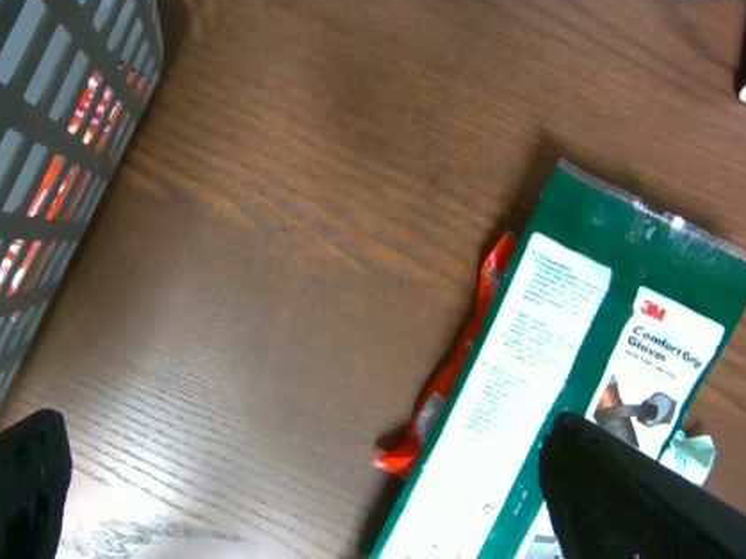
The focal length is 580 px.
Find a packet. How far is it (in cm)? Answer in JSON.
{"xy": [627, 289], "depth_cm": 32.9}
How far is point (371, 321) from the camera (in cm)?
37.1
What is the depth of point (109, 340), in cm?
36.2
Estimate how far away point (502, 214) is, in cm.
37.9
